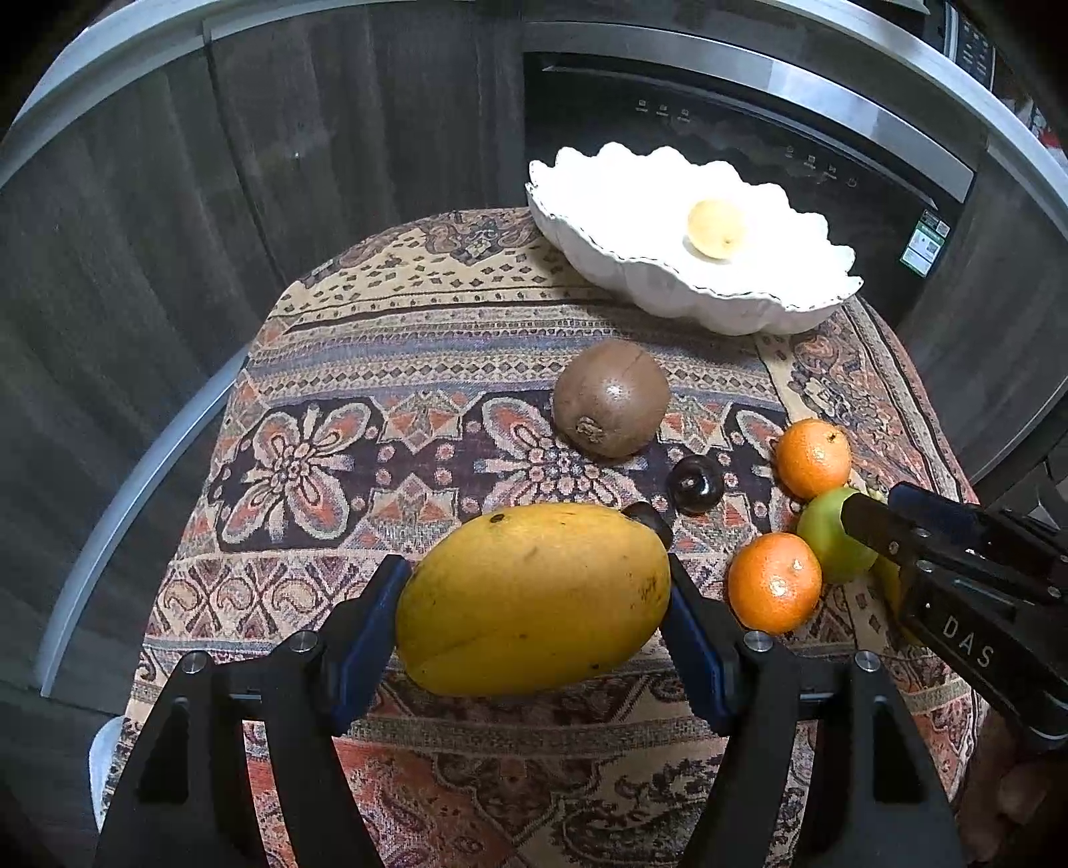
Vertical direction of the kiwi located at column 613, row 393 from the white scalloped bowl located at column 613, row 209 in the frame: down
The way the white scalloped bowl located at column 613, row 209 must go, vertically in the frame, to land at the patterned cloth located at column 394, row 384 is down.
If the patterned cloth located at column 394, row 384 were picked up and set down at the white scalloped bowl located at column 613, row 209, it would have traveled across the image to the right.
Which way the kiwi moves to reach the patterned cloth located at column 394, row 384, left or right in the image: left.
the white scalloped bowl located at column 613, row 209 is the destination; in depth from the camera, the smooth oval yellow mango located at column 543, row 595 goes farther
The white scalloped bowl located at column 613, row 209 is the target; the vertical direction the smooth oval yellow mango needs to travel in the image is up.
the depth move for the kiwi to reach the smooth oval yellow mango, relative to the camera, is closer
the patterned cloth located at column 394, row 384 is the destination; in depth from the camera, the smooth oval yellow mango goes farther
